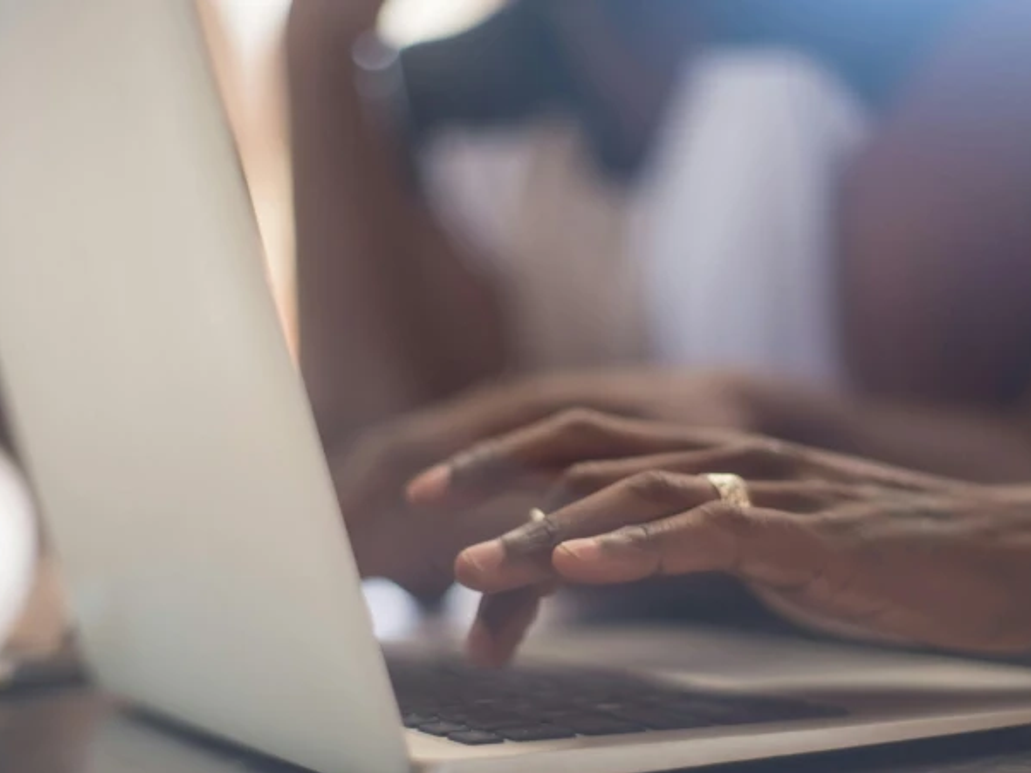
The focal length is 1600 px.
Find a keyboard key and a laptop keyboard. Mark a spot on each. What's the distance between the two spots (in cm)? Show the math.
Keyboard key: pixel (535, 732), depth ≈ 39.3 cm
Laptop keyboard: pixel (567, 705), depth ≈ 42.9 cm
Gap in the image plane ≈ 0.7 cm
Depth gap = 42.9 − 39.3 = 3.6 cm
Total distance = √(gap in the image plane² + depth gap²) = √(0.7² + 3.6²) = 3.7 cm
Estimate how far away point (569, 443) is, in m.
0.527
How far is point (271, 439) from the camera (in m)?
0.370
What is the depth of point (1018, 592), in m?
0.505
